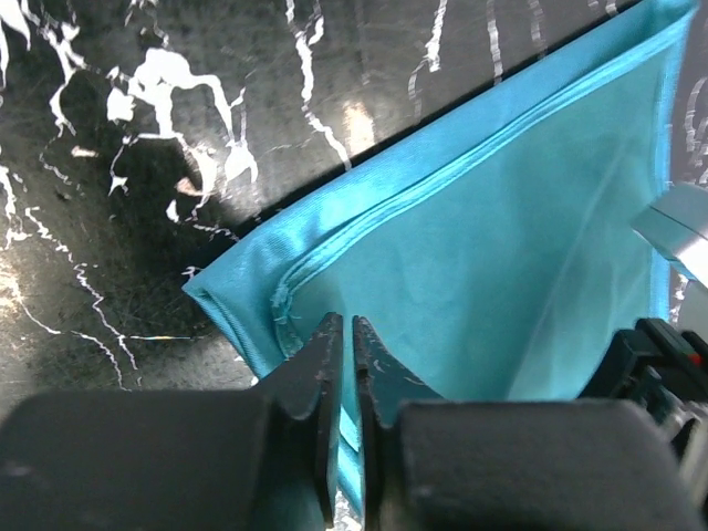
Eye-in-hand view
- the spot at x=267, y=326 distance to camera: 14.0 cm
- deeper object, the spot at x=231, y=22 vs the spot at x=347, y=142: the spot at x=347, y=142
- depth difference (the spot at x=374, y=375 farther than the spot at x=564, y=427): 5.8 cm
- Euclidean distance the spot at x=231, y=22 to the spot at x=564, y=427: 12.8 cm
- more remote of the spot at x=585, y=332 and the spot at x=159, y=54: the spot at x=585, y=332
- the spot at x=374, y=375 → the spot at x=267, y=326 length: 6.1 cm
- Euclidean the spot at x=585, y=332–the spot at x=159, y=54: 24.3 cm
